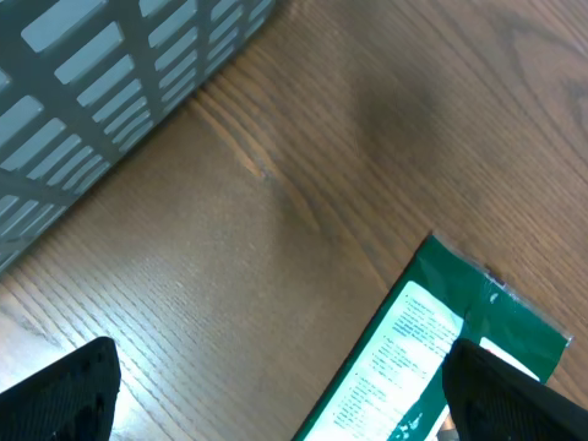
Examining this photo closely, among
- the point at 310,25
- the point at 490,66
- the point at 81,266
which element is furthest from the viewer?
the point at 490,66

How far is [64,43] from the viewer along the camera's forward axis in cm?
11.3

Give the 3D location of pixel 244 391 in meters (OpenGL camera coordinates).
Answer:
(-0.036, -0.122, -0.282)

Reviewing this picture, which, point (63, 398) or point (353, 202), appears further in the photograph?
point (353, 202)

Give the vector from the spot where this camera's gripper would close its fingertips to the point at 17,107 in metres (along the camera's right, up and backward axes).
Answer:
(-0.080, 0.068, -0.022)

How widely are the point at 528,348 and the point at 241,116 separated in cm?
28.4

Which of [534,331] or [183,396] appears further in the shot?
[534,331]

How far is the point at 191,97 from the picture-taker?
0.982 ft

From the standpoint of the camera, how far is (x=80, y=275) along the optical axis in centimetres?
27.1

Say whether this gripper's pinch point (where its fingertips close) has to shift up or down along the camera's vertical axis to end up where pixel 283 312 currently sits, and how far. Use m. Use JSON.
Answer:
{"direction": "down", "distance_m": 0.034}

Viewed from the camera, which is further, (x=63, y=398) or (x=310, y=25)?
(x=310, y=25)

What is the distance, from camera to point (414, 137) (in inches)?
12.94

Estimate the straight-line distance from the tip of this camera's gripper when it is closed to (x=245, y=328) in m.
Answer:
0.20

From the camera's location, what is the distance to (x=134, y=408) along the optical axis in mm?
269

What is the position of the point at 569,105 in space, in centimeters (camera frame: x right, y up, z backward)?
(24.4, 10.2, -35.9)

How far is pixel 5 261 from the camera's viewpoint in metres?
0.22

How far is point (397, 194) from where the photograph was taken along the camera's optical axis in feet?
1.05

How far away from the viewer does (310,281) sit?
0.30 meters

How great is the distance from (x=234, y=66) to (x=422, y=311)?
236 mm

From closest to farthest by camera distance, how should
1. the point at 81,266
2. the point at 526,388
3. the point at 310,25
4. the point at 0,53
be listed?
the point at 526,388 < the point at 0,53 < the point at 81,266 < the point at 310,25

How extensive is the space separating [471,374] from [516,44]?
0.37 meters

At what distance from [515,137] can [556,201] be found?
6.5cm

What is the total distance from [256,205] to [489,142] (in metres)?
0.20

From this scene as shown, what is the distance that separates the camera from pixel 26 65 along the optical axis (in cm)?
10.7

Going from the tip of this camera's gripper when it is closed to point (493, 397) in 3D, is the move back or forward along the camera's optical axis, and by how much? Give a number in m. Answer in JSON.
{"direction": "back", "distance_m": 0.018}

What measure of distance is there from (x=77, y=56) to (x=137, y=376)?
0.22 metres

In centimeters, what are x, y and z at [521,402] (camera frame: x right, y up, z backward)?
(3.9, -3.1, -6.9)
